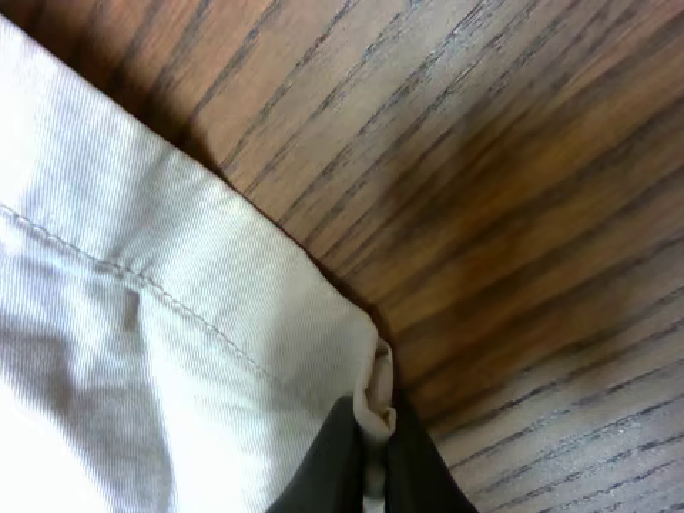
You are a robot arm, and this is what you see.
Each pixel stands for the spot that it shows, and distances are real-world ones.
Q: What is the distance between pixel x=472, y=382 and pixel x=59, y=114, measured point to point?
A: 10.1 cm
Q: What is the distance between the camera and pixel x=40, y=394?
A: 12.2 cm
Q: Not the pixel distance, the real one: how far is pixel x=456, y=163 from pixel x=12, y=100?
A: 9.3 cm
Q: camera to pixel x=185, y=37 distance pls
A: 9.1 cm
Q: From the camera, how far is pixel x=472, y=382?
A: 9.1 cm
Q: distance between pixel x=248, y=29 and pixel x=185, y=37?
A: 1.3 cm
